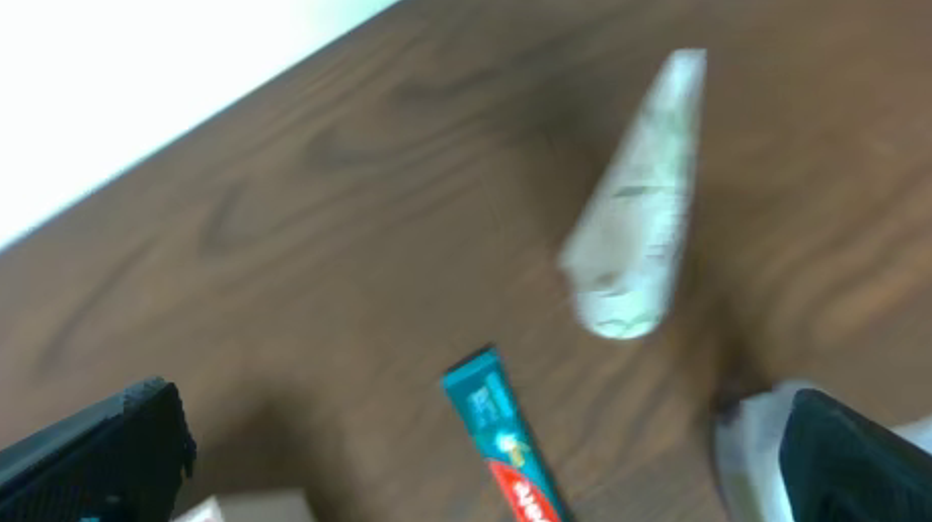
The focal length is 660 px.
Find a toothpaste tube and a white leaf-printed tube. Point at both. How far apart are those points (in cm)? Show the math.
Toothpaste tube: pixel (477, 387), depth ≈ 36.9 cm
White leaf-printed tube: pixel (623, 253), depth ≈ 21.8 cm
Difference across the image ≈ 10.0 cm
Depth difference = 36.9 - 21.8 = 15.1 cm
Straight-line distance = √(difference across the image² + depth difference²) = √(10.0² + 15.1²) = 18.1 cm
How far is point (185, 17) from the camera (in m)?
0.386
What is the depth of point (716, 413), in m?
0.349
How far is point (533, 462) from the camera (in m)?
0.343
